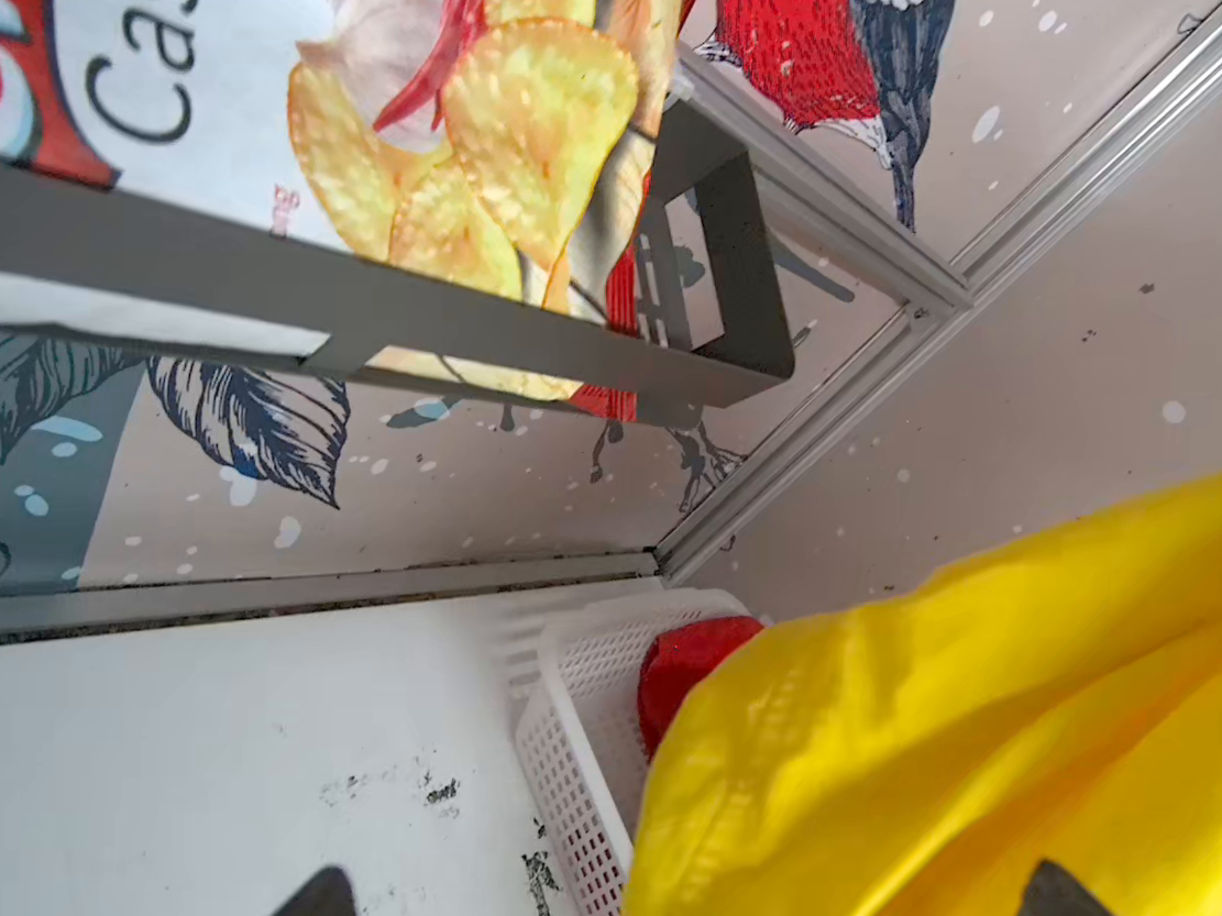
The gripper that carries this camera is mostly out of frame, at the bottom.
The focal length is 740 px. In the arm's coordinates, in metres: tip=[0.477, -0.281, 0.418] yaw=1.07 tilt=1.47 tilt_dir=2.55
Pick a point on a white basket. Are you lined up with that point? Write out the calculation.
White basket: at (574, 738)
Spot straight below the gripper: below the picture
Offset right in the picture ~ 0.146 m
Offset up in the picture ~ 0.261 m
Picture right, in the arm's axes = (cos(yaw), sin(yaw)) = (cos(1.07), sin(1.07)) = (0.480, 0.877)
Picture up, in the arm's axes = (-sin(yaw), cos(yaw)) = (-0.877, 0.480)
Move = offset right * picture right + offset up * picture up = 0.146 * (0.480, 0.877) + 0.261 * (-0.877, 0.480) = (-0.159, 0.253) m
Target = tip + move = (0.477, -0.281) + (-0.159, 0.253) = (0.318, -0.028) m
Length of the move = sqrt((-0.159)**2 + 0.253**2) = 0.299 m
Lined up (within 0.02 m)? 0.299 >= 0.02, so no
